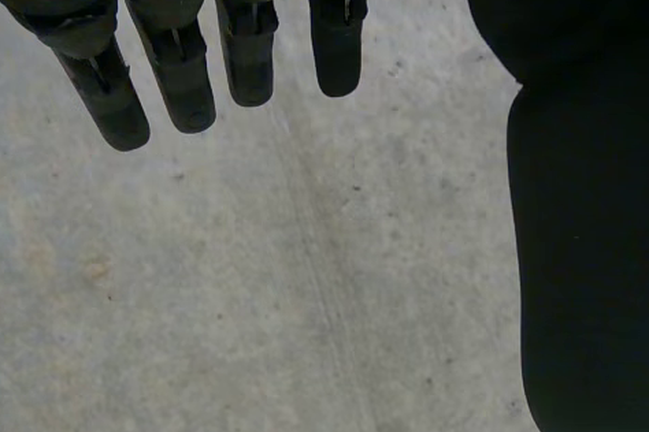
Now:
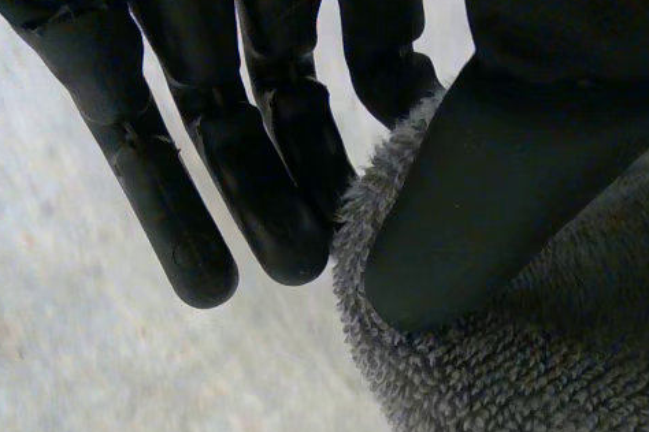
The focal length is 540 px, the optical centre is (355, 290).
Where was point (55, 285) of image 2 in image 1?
[161, 247]
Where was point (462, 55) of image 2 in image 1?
hidden
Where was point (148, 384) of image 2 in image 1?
[206, 365]
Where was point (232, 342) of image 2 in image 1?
[291, 353]
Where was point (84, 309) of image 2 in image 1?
[177, 278]
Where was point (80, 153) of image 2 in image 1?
[224, 140]
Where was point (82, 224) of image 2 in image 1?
[203, 203]
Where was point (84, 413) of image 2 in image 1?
[142, 370]
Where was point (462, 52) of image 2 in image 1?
hidden
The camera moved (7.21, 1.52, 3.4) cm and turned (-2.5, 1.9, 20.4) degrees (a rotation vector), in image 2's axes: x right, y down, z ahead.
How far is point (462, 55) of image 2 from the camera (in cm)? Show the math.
In image 1: hidden, so can't triangulate
Estimated depth ≈ 76.9 cm
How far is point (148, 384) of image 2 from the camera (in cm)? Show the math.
In image 1: (206, 365)
Lens distortion: small
Corrected for the turn = (206, 365) rotated by (2.5, -1.9, -20.4) degrees = (220, 393)
Parallax in x = 220 - 148 = 72 px
Pixels from centre = 220 - 355 = -135 px
Depth = (focal length * move right - pixels from centre * move ahead) / parallax = (540 * 7.21 - (-135) * 3.4) / 72 = (3893.4 - (-459)) / 72 = 4352.4 / 72 = 60.4 cm
